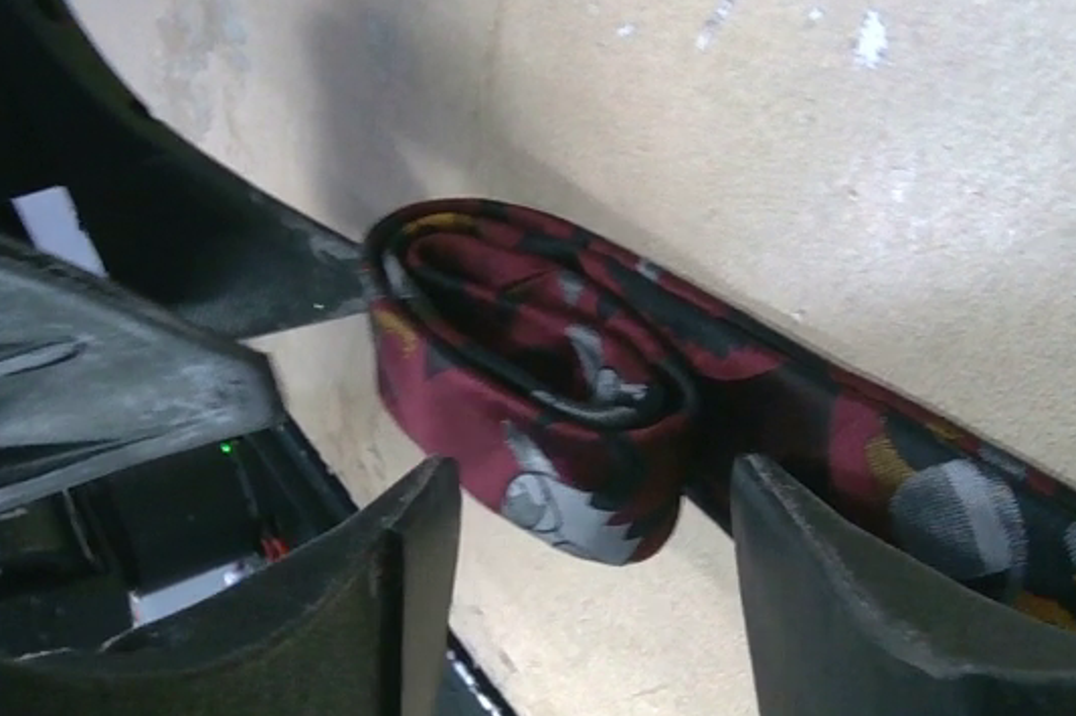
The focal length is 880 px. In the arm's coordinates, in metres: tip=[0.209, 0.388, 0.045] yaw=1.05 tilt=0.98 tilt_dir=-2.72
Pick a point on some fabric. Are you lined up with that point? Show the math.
Fabric: pixel (579, 377)
Going straight down, the gripper lands at: (605, 468)
Error right in the picture ≈ -0.019 m
Error up in the picture ≈ 0.009 m
Picture right, in the arm's axes = (cos(yaw), sin(yaw)) = (cos(1.05), sin(1.05)) = (0.498, 0.867)
Picture up, in the arm's axes = (-sin(yaw), cos(yaw)) = (-0.867, 0.498)
Move = error right × picture right + error up × picture up = -0.019 × (0.498, 0.867) + 0.009 × (-0.867, 0.498) = (-0.017, -0.012) m
Target = tip + move = (0.209, 0.388) + (-0.017, -0.012) = (0.192, 0.376) m
Distance to move = √((-0.017)² + (-0.012)²) = 0.021 m
Lined up (within 0.02 m)? 0.021 ≥ 0.02, so no
